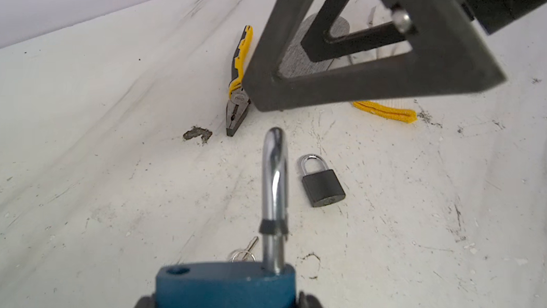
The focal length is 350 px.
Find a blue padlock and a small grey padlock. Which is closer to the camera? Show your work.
Blue padlock: at (226, 307), depth ≈ 8.7 cm
Small grey padlock: at (323, 187), depth ≈ 32.7 cm
Depths: 8.7 < 32.7
Closer to the camera: blue padlock
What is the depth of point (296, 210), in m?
0.325
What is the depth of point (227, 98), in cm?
41.9
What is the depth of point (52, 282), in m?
0.293
